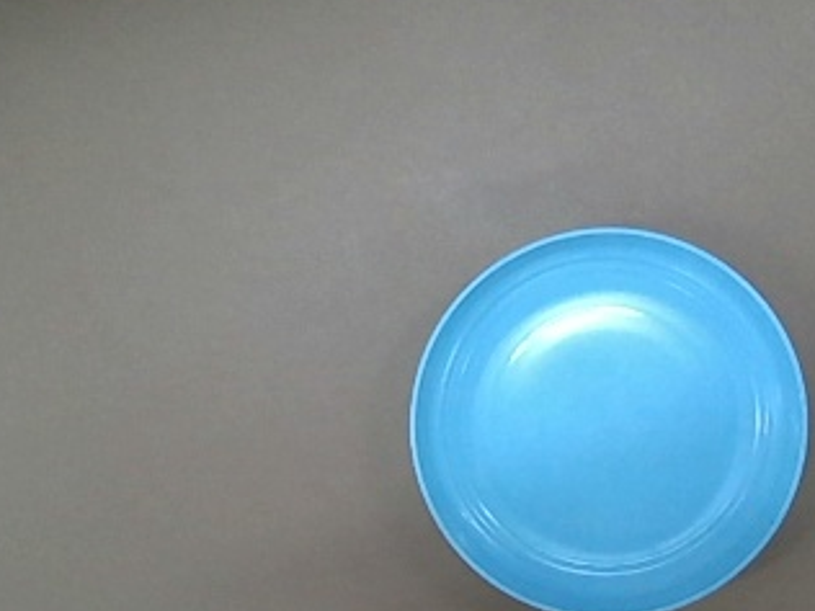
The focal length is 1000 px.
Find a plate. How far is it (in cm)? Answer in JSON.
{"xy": [612, 411], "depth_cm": 51.9}
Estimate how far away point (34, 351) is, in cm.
53.4
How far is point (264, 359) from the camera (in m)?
0.530
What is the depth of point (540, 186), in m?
0.517
